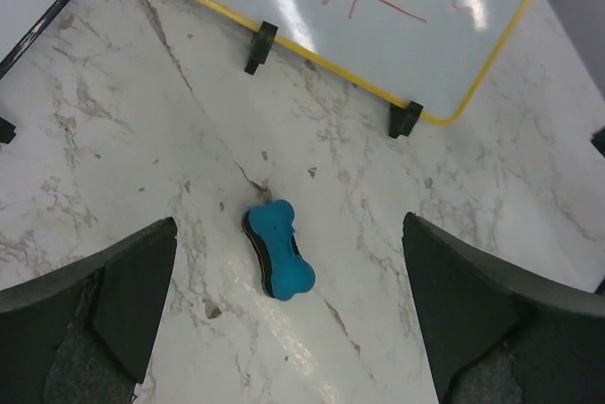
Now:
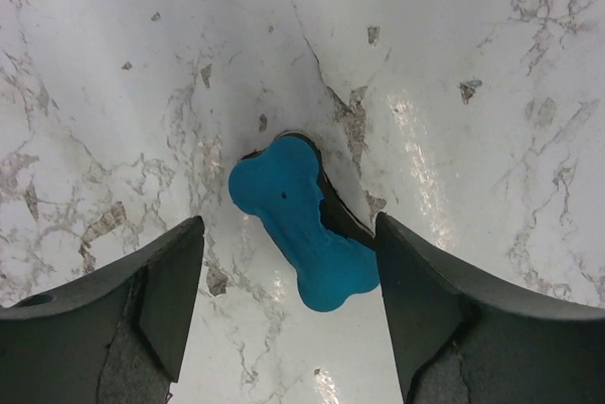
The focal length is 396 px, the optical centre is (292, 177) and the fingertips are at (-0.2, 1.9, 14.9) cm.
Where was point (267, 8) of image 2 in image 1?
[213, 150]
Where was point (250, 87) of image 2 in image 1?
[211, 189]
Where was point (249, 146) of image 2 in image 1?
[216, 220]
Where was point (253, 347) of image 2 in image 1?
[243, 354]
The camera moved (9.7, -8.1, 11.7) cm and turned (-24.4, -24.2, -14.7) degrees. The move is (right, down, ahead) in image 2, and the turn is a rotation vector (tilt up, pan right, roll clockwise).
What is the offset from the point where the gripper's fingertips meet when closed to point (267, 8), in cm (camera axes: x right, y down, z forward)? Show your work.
Same point in image 1: (213, 150)
Lens distortion: small
Corrected for the turn = (213, 150) rotated by (24.4, 24.2, 14.7) degrees = (420, -38)
Disparity in x = 420 - 267 = 153 px
Pixels from centre = 420 - 292 = 128 px
Depth = (focal length * move right - pixels from centre * move ahead) / disparity = (396 * 9.7 - 128 * 11.7) / 153 = (3841.2 - 1497.6) / 153 = 2343.6 / 153 = 15.3 cm
Right of the camera = (x - centre x) * depth / focal length = (267 - 292) * 15.3 / 396 = -1.0 cm
Down from the camera = (y - centre y) * depth / focal length = (8 - 177) * 15.3 / 396 = -6.5 cm
Offset = (right, down, depth) - fingertips = (-1.0, -6.5, 15.3) - (-0.2, 1.9, 14.9) = (-0.8, -8.4, 0.4) cm
Between the fingers? no
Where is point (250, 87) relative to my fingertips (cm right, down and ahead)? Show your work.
Same point in image 1: (211, 189)
Lens distortion: small
Corrected for the turn = (211, 189) rotated by (24.4, 24.2, 14.7) degrees = (406, 10)
Disparity in x = 406 - 250 = 156 px
Pixels from centre = 406 - 292 = 114 px
Depth = (focal length * move right - pixels from centre * move ahead) / disparity = (396 * 9.7 - 114 * 11.7) / 156 = (3841.2 - 1333.8) / 156 = 2507.4 / 156 = 16.1 cm
Right of the camera = (x - centre x) * depth / focal length = (250 - 292) * 16.1 / 396 = -1.7 cm
Down from the camera = (y - centre y) * depth / focal length = (87 - 177) * 16.1 / 396 = -3.7 cm
Offset = (right, down, depth) - fingertips = (-1.7, -3.7, 16.1) - (-0.2, 1.9, 14.9) = (-1.5, -5.6, 1.2) cm
Between the fingers? no
